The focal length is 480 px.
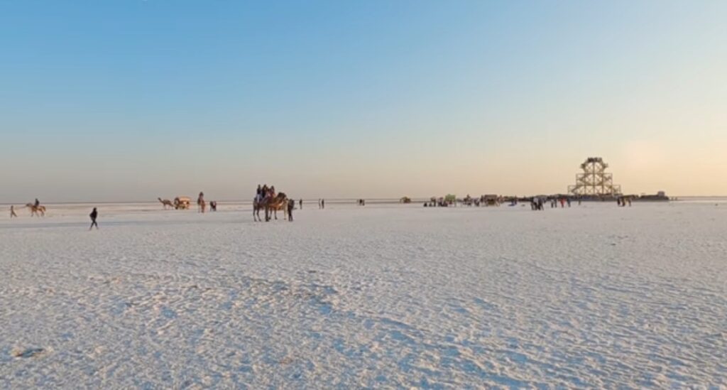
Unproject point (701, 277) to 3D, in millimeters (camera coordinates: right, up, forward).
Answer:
(6265, -1528, 8906)

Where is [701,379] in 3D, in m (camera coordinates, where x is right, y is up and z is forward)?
(2.98, -1.63, 4.23)

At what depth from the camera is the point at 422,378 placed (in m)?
4.38

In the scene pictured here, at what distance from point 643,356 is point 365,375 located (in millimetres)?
2799

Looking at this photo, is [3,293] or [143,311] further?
[3,293]

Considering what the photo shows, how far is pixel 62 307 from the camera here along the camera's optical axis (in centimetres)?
702

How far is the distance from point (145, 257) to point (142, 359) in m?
8.00

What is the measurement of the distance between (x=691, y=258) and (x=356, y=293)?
340 inches

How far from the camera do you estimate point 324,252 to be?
13234mm

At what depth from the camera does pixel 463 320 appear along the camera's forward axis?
6.23 metres

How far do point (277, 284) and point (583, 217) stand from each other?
99.5ft

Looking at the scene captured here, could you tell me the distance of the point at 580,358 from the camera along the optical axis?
4.79m

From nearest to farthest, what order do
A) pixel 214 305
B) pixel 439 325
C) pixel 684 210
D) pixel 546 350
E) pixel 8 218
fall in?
1. pixel 546 350
2. pixel 439 325
3. pixel 214 305
4. pixel 8 218
5. pixel 684 210

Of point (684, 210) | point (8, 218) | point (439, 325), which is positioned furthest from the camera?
point (684, 210)

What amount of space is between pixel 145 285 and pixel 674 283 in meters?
9.35

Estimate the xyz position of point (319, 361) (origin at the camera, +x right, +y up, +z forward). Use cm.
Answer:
(-45, -167, 483)

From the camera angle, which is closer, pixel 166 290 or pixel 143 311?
pixel 143 311

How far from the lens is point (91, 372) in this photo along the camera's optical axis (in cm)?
457

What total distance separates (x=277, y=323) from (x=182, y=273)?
440 cm

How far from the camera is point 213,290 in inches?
322

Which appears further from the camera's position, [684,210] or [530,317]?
[684,210]

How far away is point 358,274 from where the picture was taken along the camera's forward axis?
9.63 meters

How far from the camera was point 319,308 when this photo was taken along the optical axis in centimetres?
696
